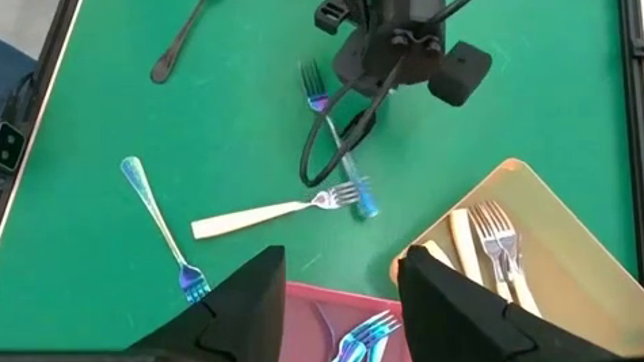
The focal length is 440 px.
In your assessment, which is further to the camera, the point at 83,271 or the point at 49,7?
the point at 49,7

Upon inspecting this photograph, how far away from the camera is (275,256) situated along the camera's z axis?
0.10 meters

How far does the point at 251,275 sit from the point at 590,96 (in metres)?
0.65

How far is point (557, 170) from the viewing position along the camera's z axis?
0.56 meters

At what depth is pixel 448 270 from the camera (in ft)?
0.30

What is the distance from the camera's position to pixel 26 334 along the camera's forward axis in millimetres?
421

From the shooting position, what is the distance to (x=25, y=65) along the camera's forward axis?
67.2 centimetres

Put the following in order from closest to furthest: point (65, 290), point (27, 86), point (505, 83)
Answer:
point (65, 290) → point (27, 86) → point (505, 83)

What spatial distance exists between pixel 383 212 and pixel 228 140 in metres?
0.20

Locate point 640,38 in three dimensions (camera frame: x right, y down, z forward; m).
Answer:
(0.427, -0.191, 0.612)

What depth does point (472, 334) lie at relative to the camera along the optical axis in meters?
0.07

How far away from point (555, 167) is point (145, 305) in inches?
20.00

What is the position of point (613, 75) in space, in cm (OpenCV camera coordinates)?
(39.5, -14.3, 61.6)

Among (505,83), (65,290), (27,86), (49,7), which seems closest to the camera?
(65,290)

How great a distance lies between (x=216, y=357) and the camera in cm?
5.6

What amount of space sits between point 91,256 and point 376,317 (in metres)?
0.31

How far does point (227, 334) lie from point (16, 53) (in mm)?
814

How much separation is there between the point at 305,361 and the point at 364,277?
108 millimetres

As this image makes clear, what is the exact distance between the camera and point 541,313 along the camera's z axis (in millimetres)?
499

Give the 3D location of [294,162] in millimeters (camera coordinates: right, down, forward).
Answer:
(-32, -22, 515)

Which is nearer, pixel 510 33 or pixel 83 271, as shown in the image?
pixel 83 271

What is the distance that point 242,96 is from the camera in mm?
531

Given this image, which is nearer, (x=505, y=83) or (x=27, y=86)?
(x=27, y=86)
